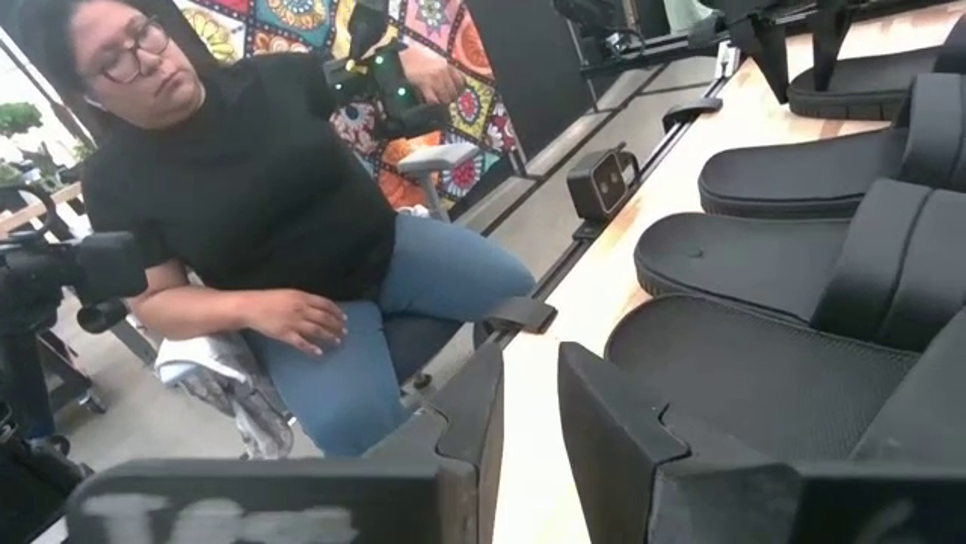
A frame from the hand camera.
### How far is the wide strap at column 930, row 115 in front of your fingers, counting only the direction they point?
[A] 42.8 cm [B] 8.9 cm [C] 19.5 cm
C

### I need to line up with the black slide sandal at column 864, row 95. How far sideways?
[A] left 30.2 cm [B] right 30.2 cm
B

### how far left or right do the fingers have to go to be in line with the wide strap at column 930, row 115
[A] right 24.5 cm [B] left 24.5 cm
A

### Estimate the camera's range to the black slide sandal at column 864, row 95.
[A] 21.0 cm [B] 11.2 cm [C] 74.1 cm [D] 39.5 cm
D

